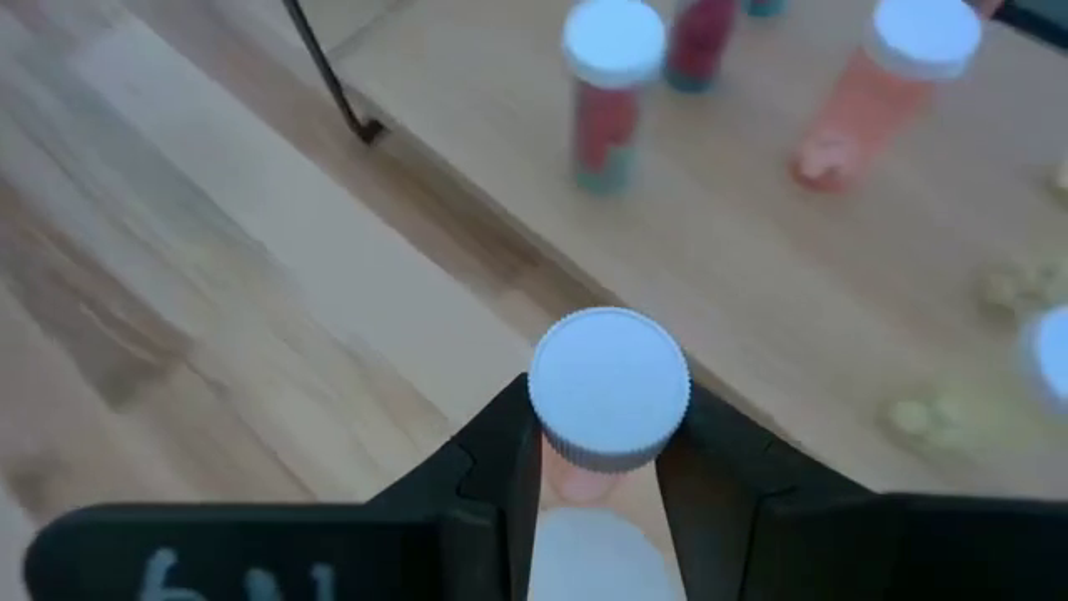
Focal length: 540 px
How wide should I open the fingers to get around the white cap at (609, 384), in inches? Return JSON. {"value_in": 1.0}
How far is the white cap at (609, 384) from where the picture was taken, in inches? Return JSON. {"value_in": 3.6}
